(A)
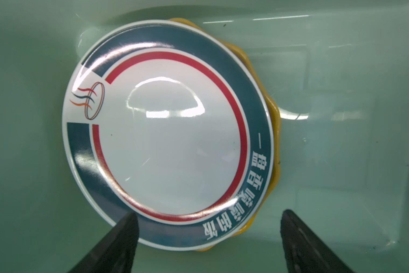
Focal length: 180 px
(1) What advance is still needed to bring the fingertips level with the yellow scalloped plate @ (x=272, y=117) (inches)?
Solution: 2.1 inches
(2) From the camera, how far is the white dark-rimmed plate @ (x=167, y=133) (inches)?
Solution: 5.8 inches
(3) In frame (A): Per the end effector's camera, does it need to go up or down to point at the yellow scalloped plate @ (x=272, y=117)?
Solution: up
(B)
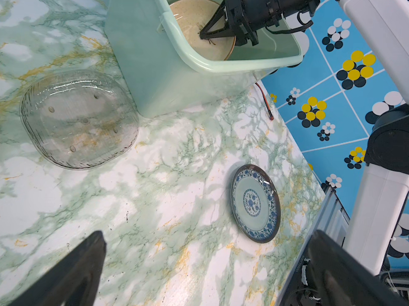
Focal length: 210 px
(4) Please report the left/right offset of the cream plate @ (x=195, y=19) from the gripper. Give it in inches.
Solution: left 0.6 inches
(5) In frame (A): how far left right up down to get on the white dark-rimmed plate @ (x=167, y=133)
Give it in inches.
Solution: left 1.2 inches, then up 0.4 inches
